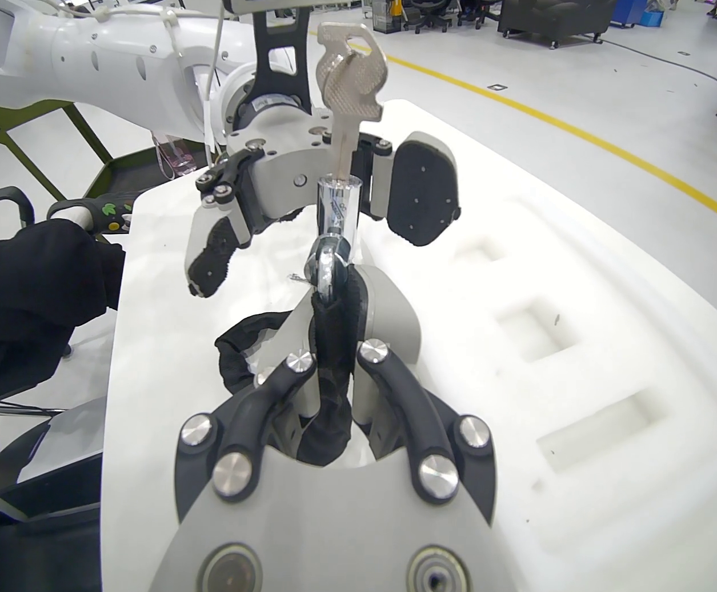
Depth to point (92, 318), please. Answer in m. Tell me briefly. The range from the camera to point (92, 318) is 0.531 metres.
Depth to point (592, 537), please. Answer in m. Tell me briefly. The range from the camera to point (592, 537) is 0.151 metres.
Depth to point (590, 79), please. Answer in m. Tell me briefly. The range from the camera to point (590, 79) is 1.820 metres.
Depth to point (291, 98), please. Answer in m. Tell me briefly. The range from the camera to point (291, 98) is 0.184 metres.
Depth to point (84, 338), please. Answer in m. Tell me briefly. The range from the camera to point (84, 338) is 1.009 metres.
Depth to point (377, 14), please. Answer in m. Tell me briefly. The range from the camera to point (377, 14) is 3.240 metres.
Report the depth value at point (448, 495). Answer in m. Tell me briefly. Seen from the camera, point (448, 495) lies at a depth of 0.055 metres.
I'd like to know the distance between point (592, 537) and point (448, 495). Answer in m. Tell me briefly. As the crow flies, point (592, 537) to point (448, 495) is 0.186 metres.
